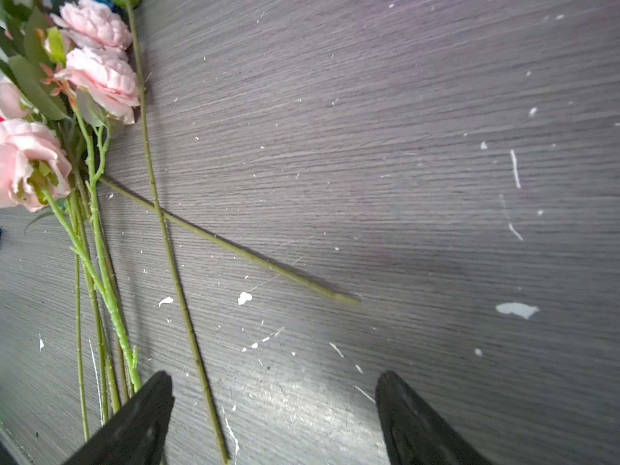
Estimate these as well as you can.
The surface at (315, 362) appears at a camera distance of 14 centimetres.
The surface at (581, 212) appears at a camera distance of 12 centimetres.
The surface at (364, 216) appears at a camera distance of 15 centimetres.
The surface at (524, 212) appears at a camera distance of 12 centimetres.
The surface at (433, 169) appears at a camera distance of 14 centimetres.
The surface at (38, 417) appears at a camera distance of 23 centimetres.
